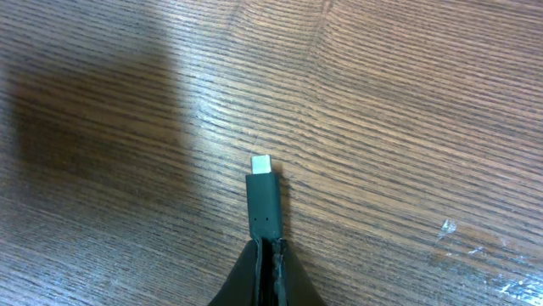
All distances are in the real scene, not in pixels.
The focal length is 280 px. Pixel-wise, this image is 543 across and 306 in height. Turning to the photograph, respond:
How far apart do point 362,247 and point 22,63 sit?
0.532 feet

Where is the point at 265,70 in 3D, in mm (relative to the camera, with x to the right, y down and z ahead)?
(-1, -34, 114)

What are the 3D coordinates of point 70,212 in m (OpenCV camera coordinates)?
(-0.077, 0.024, 0.106)

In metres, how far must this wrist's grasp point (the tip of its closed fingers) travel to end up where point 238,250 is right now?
0.012

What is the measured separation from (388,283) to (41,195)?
13.5 centimetres

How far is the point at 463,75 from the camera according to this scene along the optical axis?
0.109 m

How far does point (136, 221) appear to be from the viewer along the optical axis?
4.09 inches

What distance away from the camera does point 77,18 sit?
0.408ft

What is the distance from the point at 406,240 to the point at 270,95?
2.92 inches

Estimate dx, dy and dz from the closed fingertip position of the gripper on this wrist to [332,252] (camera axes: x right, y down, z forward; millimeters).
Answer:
(23, 1, 3)

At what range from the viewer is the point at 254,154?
0.351ft

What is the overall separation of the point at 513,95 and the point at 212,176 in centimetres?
12.1

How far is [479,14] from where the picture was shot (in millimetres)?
114

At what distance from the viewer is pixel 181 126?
0.364 feet

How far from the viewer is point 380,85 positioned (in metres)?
0.110

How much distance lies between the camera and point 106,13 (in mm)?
124

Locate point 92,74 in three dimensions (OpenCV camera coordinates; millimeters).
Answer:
(-76, -34, 118)

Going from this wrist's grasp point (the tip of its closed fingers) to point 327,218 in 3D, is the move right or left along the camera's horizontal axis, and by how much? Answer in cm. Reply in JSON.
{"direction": "right", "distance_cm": 2.2}

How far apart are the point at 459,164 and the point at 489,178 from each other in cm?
1.1

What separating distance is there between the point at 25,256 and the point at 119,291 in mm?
40

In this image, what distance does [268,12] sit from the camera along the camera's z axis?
0.120 m
